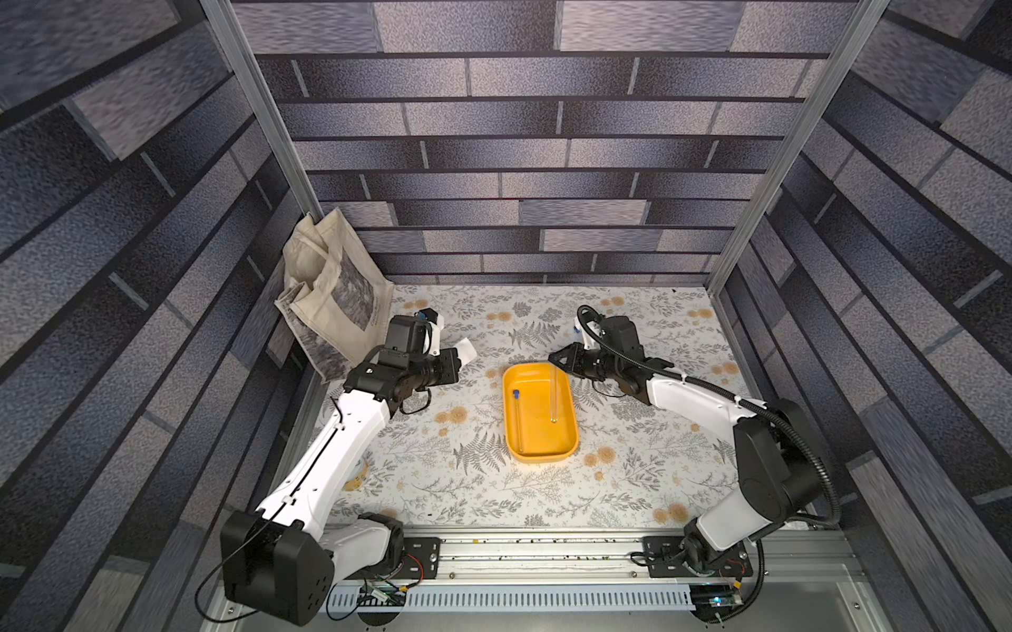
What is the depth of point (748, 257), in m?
1.104
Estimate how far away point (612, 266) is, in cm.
122.7
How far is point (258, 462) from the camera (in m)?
0.841
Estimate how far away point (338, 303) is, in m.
0.931
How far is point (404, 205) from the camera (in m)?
1.052
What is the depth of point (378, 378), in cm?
55.1
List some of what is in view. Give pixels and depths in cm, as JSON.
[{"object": "aluminium base rail", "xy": [501, 561], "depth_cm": 76.7}]
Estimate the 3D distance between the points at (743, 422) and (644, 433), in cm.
46.3
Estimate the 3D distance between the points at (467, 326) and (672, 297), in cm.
65.2
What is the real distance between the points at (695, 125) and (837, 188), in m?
0.324
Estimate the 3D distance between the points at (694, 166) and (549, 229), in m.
0.405
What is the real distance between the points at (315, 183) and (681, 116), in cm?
91.6
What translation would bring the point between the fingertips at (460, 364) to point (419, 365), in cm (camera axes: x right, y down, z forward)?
-4.9, -1.7, -15.4
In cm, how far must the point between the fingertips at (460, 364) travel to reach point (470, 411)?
20.2
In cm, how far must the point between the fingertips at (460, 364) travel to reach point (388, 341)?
23.2
